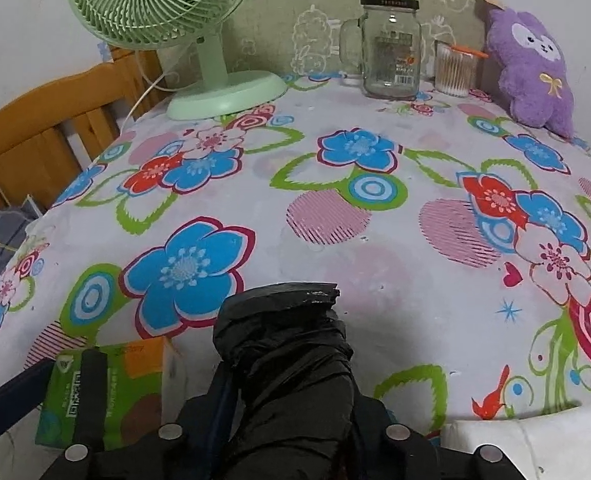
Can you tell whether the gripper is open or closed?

It isn't clear from the photo whether the gripper is open or closed.

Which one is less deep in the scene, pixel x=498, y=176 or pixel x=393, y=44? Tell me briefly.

Pretty sure it's pixel x=498, y=176.

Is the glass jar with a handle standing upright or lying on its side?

Standing upright

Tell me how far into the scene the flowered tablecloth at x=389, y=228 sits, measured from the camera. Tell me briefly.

About 7.5 inches from the camera.

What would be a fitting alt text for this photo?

A black-wrapped gripper in front of a table with a colorful floral cloth, a green fan, a glass jar and a purple plush toy.

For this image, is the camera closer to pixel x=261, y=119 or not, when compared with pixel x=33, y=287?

nope

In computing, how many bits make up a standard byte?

Eight bits

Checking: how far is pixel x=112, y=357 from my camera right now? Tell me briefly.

I'd estimate 4.6 inches.

